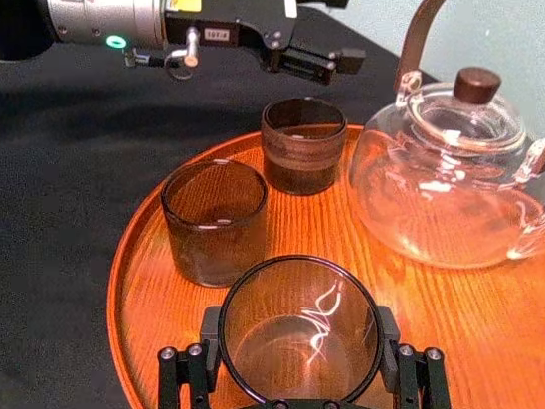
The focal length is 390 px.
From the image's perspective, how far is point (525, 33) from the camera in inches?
16.36

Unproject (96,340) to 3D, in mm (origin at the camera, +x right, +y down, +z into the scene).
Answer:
(-107, 83, 241)

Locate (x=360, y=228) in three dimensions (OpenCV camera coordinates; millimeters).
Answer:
(70, 19, 311)

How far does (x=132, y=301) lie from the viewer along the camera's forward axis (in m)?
0.260

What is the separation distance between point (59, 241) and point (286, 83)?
1.117ft

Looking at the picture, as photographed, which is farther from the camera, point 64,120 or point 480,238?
point 64,120

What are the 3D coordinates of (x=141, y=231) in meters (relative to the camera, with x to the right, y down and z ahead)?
(-0.101, 0.021, 0.306)

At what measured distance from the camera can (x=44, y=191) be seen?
0.347 meters

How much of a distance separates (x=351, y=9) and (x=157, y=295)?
2.097 feet

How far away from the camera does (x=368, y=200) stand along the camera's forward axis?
0.948 ft

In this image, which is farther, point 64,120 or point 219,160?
point 64,120

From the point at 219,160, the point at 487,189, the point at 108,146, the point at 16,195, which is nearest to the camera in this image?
the point at 487,189

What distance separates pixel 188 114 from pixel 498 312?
1.186 ft

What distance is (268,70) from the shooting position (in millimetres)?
307

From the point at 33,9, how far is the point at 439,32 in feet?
1.570

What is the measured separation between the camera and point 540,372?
0.733 ft

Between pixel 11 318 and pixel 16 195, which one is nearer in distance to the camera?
pixel 11 318

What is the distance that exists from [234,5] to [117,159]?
18.2cm

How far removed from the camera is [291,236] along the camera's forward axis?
0.304 metres

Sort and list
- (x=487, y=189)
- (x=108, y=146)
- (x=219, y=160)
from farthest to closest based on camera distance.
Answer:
(x=108, y=146), (x=219, y=160), (x=487, y=189)

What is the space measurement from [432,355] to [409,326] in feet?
0.336

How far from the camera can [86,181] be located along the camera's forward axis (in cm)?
35.8

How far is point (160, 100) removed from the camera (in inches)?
18.85
